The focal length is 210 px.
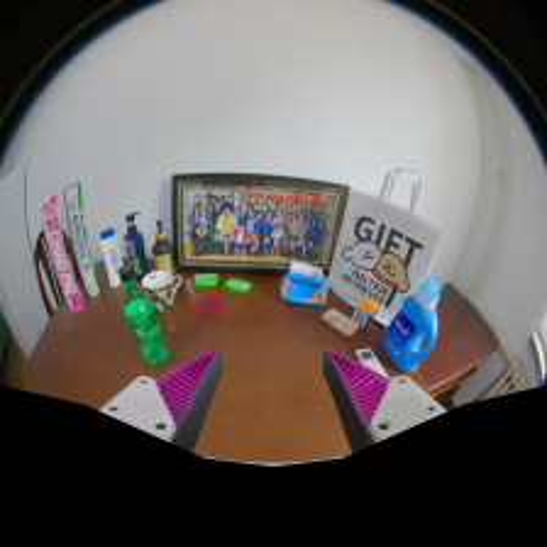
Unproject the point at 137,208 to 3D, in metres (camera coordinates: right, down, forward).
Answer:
(-0.541, -0.254, 0.696)

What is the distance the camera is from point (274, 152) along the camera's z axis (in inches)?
26.43

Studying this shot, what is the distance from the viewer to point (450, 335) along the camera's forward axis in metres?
0.654

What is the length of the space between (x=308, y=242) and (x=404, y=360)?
0.515m

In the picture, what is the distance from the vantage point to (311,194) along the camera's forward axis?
0.707 metres

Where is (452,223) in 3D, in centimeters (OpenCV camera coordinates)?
(107.1, -29.5, 90.2)

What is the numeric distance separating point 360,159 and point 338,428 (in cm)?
87.3

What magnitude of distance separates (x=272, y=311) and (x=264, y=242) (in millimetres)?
255

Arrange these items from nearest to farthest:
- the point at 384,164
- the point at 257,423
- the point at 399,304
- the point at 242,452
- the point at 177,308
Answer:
the point at 242,452, the point at 257,423, the point at 399,304, the point at 177,308, the point at 384,164

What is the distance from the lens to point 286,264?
789 mm

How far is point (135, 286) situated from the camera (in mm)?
322

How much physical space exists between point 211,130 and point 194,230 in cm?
36.8

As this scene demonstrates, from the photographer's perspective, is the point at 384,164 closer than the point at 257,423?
No

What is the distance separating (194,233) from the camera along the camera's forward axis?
71.0cm

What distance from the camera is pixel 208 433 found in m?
0.300

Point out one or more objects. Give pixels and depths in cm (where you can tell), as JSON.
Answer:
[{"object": "green bottle", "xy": [147, 330], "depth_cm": 35.1}, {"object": "white gift bag", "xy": [387, 257], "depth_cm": 54.6}, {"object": "white mug", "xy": [159, 289], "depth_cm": 51.0}, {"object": "pink strip", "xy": [59, 255]}, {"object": "green packet", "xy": [238, 286], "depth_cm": 67.4}, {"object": "small red cup", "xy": [208, 304], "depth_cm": 62.0}]

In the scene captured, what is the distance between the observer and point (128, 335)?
1.504 feet

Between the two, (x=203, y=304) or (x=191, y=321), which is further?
(x=203, y=304)
